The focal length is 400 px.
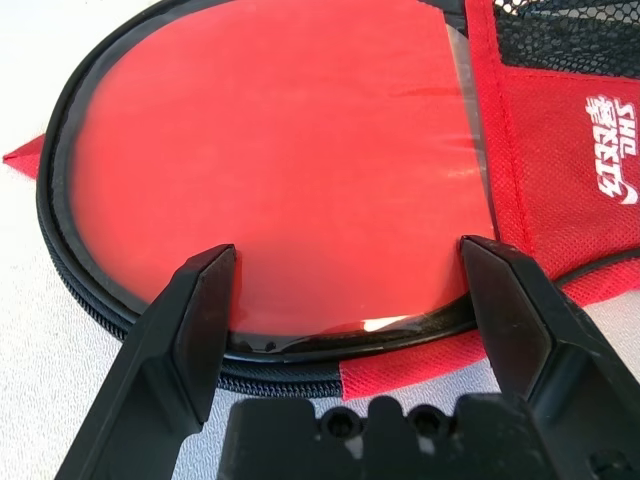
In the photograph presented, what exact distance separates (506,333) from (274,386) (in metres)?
0.064

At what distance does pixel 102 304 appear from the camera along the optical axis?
0.390 ft

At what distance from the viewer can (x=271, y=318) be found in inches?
4.72

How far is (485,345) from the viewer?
0.105 m

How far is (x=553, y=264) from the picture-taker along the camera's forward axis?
120 millimetres

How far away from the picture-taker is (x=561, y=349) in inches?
2.87

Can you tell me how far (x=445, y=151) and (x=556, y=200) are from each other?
0.131 ft

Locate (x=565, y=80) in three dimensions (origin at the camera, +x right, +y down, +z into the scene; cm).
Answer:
(9.2, -6.0, 14.7)

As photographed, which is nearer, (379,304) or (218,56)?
(379,304)

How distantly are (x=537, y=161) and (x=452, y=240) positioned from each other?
4.2 cm

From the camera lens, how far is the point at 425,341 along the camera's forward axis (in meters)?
0.115

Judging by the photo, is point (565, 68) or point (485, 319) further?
point (565, 68)

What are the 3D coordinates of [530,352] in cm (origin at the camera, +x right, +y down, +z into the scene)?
(4.3, 2.3, 8.1)

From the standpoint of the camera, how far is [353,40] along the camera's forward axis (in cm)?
16.7

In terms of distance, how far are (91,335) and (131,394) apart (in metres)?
0.087

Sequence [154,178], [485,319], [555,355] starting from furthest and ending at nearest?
[154,178], [485,319], [555,355]

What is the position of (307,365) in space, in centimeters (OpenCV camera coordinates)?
(-0.4, 3.6, 11.3)

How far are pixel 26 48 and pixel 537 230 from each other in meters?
0.246

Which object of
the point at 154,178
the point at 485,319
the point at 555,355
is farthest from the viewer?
the point at 154,178

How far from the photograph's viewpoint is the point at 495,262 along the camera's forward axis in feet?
0.326

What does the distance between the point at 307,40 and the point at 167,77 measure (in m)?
0.061

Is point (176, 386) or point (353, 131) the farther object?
point (353, 131)

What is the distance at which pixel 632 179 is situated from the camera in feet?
0.425
